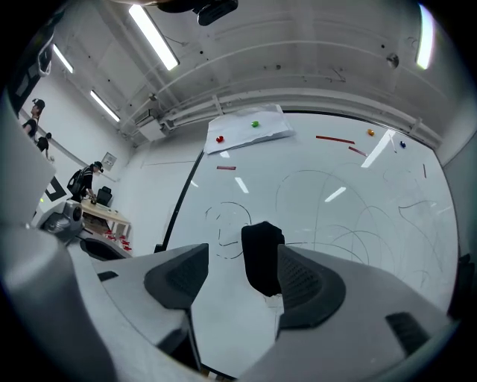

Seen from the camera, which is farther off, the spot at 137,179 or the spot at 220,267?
spot at 137,179
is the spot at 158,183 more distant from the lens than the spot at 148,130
Nope
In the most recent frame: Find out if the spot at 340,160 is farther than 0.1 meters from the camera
Yep
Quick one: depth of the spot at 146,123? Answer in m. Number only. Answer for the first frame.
2.03
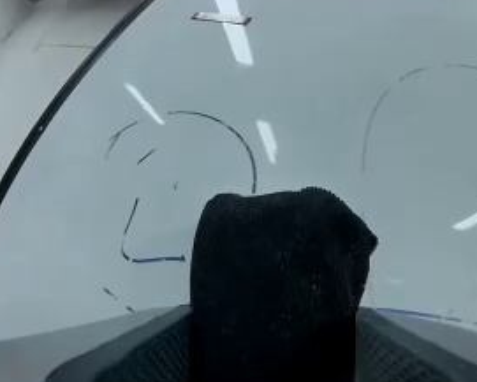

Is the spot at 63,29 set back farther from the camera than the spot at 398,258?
Yep
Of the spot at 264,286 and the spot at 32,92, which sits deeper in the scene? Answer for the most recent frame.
spot at 32,92
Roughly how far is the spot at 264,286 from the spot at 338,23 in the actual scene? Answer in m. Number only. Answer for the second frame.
0.20
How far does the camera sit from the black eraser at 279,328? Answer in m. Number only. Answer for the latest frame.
0.08
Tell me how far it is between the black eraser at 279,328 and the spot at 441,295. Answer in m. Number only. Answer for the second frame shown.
0.08
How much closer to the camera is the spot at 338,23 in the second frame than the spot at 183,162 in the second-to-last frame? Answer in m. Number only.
1.66
